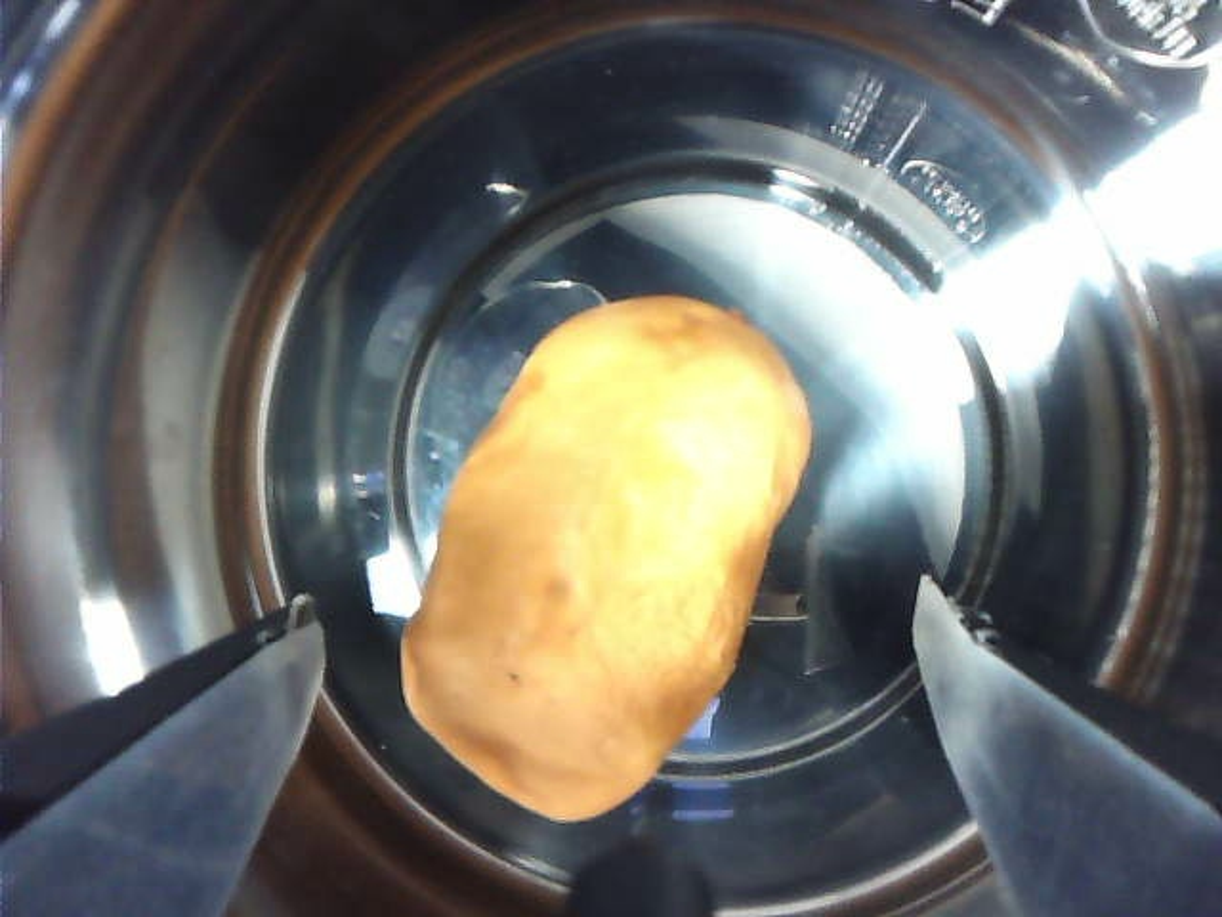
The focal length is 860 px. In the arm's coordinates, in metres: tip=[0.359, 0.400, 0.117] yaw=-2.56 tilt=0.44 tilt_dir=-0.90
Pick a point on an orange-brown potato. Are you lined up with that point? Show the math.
Orange-brown potato: pixel (613, 553)
Spot straight below the gripper: (625, 622)
Offset right in the image ≈ -0.001 m
Offset up in the image ≈ 0.011 m
Image right, in the arm's axes = (cos(yaw), sin(yaw)) = (cos(-2.56), sin(-2.56)) = (-0.836, -0.549)
Image up, in the arm's axes = (-sin(yaw), cos(yaw)) = (0.549, -0.836)
Move = offset right × image right + offset up × image up = -0.001 × (-0.836, -0.549) + 0.011 × (0.549, -0.836) = (0.007, -0.009) m
New position = tip + move = (0.359, 0.400) + (0.007, -0.009) = (0.366, 0.391) m
Length of the move = √(0.007² + (-0.009)²) = 0.011 m
Lined up (within 0.02 m)? 0.011 < 0.02, so yes
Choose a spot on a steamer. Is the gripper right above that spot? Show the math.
Steamer: pixel (172, 383)
Spot straight below the gripper: (625, 622)
Offset right in the image ≈ -0.086 m
Offset up in the image ≈ 0.040 m
Image right, in the arm's axes = (cos(yaw), sin(yaw)) = (cos(-2.56), sin(-2.56)) = (-0.836, -0.549)
Image up, in the arm's axes = (-sin(yaw), cos(yaw)) = (0.549, -0.836)
Move = offset right × image right + offset up × image up = -0.086 × (-0.836, -0.549) + 0.040 × (0.549, -0.836) = (0.094, 0.014) m
New position = tip + move = (0.359, 0.400) + (0.094, 0.014) = (0.453, 0.414) m
Length of the move = √(0.094² + 0.014²) = 0.095 m
Lined up (within 0.02 m)? 0.095 ≥ 0.02, so no
